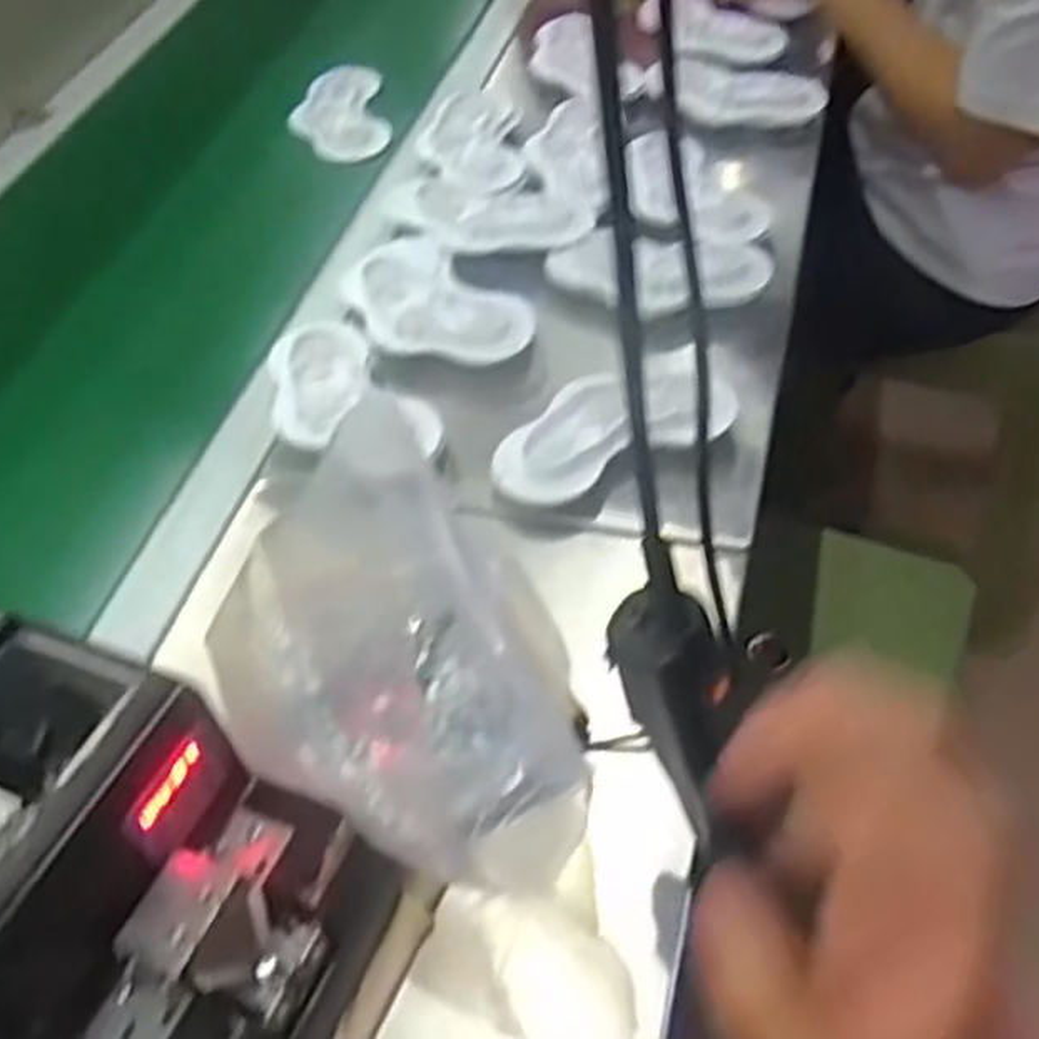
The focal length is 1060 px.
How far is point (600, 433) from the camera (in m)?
0.627
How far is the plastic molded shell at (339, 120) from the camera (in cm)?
92.9
